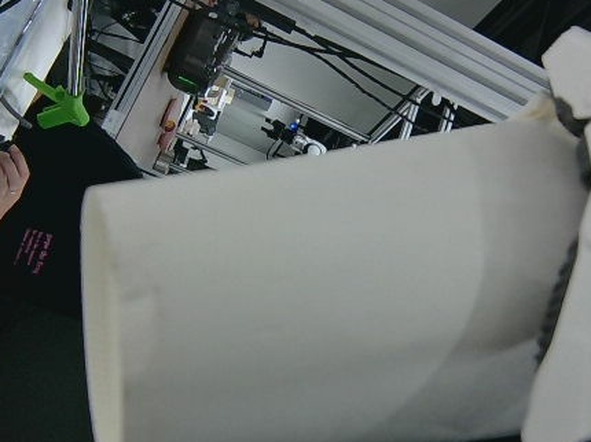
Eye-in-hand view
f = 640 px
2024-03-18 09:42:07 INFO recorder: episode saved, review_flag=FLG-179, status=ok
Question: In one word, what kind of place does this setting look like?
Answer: Workshop

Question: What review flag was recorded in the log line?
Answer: FLG-179

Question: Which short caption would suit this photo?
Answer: A large off-white object fills the view in front of metal rails, cables and a person in dark clothing.

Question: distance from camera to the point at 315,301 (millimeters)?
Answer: 99

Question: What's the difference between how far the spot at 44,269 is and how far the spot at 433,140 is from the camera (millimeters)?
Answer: 1264

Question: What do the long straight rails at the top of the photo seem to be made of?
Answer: They seem to be made of metal, probably aluminium.

